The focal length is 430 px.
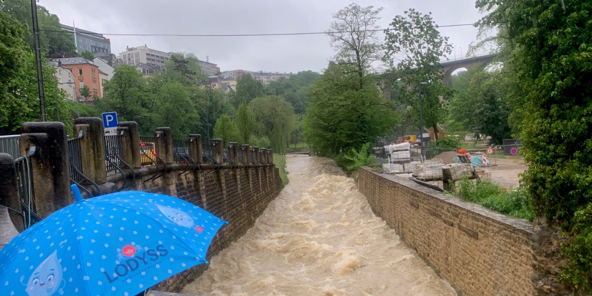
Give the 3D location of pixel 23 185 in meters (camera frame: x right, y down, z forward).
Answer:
(-3.21, 0.44, 5.11)

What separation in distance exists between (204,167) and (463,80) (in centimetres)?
6684

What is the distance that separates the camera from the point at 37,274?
2490mm

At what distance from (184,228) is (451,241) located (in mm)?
7375

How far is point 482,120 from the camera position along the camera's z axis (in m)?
44.6

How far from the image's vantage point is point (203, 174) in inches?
510

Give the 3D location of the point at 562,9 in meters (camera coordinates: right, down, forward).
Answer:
(3.40, -1.76, 5.52)

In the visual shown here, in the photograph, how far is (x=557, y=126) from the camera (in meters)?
5.53

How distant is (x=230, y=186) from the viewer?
15.9m

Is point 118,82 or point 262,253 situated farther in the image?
point 118,82

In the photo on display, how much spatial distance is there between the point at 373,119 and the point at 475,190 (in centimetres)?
2581

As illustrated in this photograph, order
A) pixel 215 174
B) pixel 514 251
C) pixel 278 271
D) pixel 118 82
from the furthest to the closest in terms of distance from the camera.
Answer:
1. pixel 118 82
2. pixel 215 174
3. pixel 278 271
4. pixel 514 251

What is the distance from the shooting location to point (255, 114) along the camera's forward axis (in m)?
56.7

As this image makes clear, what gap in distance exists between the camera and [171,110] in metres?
54.2

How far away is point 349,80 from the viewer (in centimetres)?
3469

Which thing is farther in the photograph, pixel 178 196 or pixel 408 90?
pixel 408 90

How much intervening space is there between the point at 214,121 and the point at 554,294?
65260 mm

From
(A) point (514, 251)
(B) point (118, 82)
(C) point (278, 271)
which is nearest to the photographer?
(A) point (514, 251)

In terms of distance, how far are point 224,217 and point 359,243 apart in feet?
14.7

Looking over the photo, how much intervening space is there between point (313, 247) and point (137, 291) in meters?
11.1

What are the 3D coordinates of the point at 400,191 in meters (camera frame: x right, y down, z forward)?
(3.28, 1.37, 13.62)

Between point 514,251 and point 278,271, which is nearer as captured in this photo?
point 514,251

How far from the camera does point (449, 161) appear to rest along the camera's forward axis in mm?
22531
